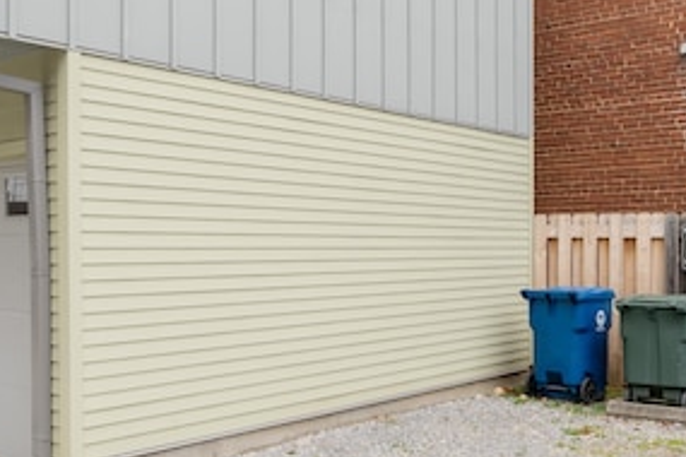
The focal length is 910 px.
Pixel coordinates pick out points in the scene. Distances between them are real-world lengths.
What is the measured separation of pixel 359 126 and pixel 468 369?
9.43ft

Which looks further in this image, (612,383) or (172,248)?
(612,383)

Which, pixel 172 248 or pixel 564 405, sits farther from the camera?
pixel 564 405

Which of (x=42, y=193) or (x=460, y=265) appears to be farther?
(x=460, y=265)

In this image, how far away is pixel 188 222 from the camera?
6.18m

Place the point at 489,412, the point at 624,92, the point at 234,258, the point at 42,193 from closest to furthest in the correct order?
the point at 42,193 < the point at 234,258 < the point at 489,412 < the point at 624,92

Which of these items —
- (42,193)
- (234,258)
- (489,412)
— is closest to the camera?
(42,193)

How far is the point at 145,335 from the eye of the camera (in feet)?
19.2

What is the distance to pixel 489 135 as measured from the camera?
31.5ft

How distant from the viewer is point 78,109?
17.9ft

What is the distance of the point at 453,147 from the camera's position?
29.5 feet

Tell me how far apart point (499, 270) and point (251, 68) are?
13.7 feet

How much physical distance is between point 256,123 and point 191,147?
0.71 meters

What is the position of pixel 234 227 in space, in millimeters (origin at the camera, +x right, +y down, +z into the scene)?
(-796, -8, 6555)

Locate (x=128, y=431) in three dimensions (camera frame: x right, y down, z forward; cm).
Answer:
(-138, 131, 572)

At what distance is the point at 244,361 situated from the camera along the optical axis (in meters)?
6.61

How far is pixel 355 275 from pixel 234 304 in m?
1.46

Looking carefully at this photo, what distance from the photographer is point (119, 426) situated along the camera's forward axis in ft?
18.6

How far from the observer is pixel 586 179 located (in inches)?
451

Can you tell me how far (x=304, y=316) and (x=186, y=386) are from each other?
4.43 ft

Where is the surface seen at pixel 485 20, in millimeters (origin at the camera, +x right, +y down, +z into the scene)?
(1452, -2150, 9515)

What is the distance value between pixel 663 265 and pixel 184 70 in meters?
5.35

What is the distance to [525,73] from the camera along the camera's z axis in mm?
10268
